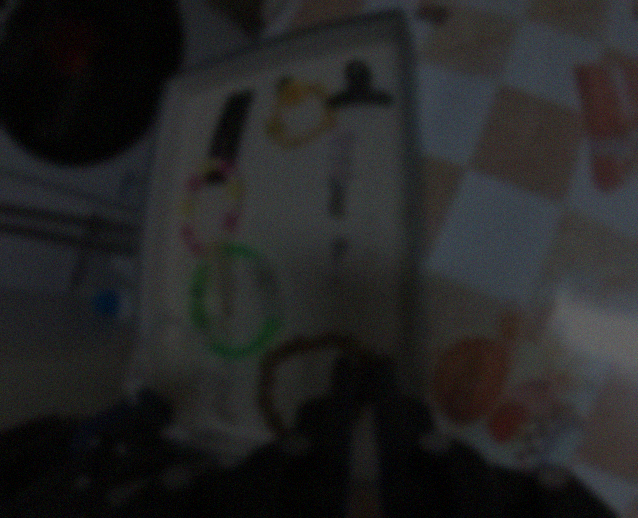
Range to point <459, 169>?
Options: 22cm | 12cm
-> 22cm
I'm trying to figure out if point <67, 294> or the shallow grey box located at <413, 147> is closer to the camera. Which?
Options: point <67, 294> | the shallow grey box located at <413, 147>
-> the shallow grey box located at <413, 147>
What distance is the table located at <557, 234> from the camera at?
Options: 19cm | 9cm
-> 19cm
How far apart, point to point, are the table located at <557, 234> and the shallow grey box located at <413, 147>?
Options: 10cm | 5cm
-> 10cm
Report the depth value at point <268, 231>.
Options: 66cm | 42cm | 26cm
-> 26cm
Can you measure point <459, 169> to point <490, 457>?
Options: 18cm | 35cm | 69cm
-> 18cm
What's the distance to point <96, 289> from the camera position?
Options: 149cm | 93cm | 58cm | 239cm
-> 93cm
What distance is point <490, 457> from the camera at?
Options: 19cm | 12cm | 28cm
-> 19cm
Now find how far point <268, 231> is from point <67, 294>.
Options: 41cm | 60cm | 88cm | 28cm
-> 88cm
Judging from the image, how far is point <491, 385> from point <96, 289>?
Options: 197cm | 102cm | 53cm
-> 102cm
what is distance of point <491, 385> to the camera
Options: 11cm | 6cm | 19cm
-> 19cm
